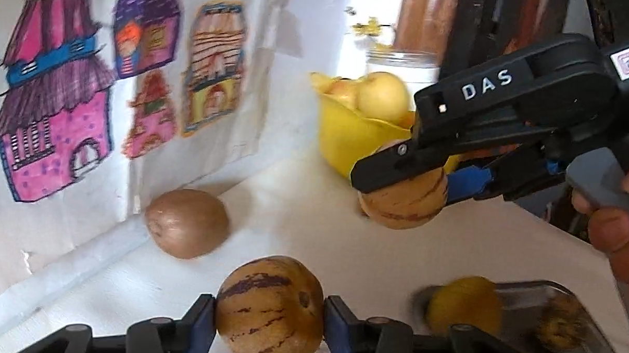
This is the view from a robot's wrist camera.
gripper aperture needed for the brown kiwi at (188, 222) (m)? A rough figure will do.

0.06 m

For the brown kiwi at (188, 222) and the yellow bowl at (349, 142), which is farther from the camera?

The yellow bowl

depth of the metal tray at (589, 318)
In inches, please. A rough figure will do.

9 in

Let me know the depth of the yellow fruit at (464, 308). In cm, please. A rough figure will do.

22 cm

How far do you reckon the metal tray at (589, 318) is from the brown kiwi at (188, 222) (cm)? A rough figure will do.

33 cm

